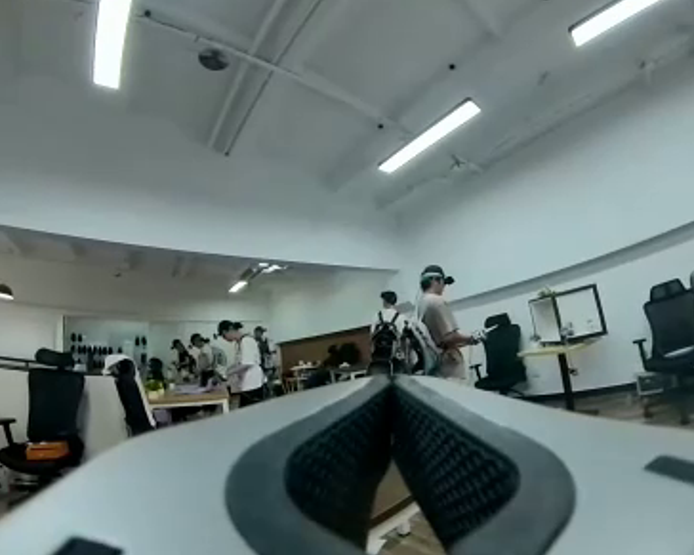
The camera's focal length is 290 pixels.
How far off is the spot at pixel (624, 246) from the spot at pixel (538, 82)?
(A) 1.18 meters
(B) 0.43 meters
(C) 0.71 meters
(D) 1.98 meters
(D)
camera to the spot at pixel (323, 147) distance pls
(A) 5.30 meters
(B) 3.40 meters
(B)
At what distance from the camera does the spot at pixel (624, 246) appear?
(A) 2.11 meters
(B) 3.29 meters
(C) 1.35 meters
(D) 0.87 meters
(A)
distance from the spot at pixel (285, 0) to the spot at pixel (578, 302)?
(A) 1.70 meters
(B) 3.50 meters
(B)
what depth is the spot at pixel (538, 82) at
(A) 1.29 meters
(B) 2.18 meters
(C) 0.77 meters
(B)
